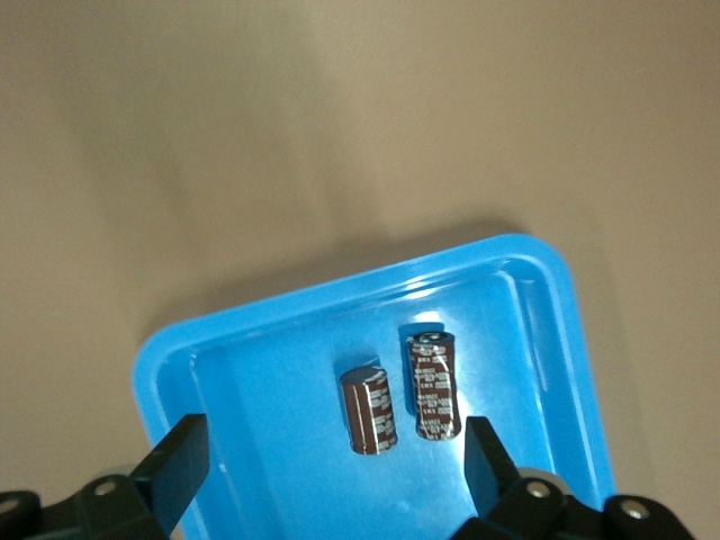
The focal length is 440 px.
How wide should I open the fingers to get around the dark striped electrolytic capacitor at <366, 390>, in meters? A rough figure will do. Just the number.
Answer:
0.03
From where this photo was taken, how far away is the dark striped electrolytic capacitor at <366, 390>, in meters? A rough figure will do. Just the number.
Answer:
0.25
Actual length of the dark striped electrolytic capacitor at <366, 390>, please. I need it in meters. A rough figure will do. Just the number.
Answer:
0.05
